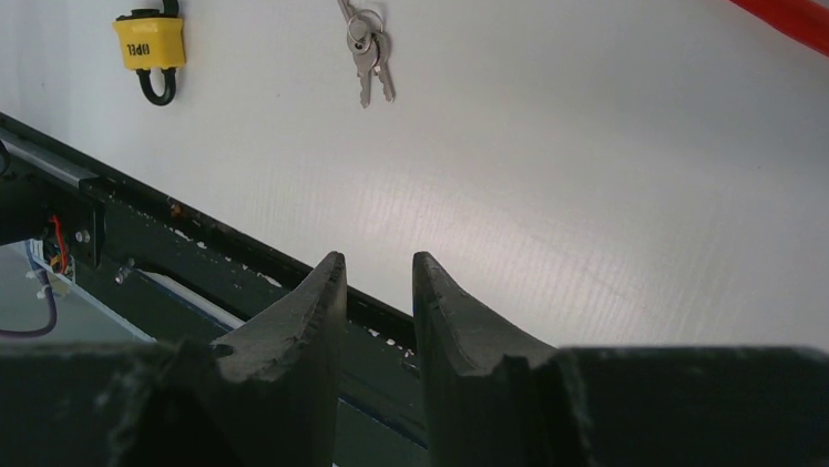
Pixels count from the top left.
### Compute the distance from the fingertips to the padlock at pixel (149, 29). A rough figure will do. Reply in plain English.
I'd put it at 278 mm.

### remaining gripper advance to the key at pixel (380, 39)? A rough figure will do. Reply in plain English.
160 mm from the fingertips.

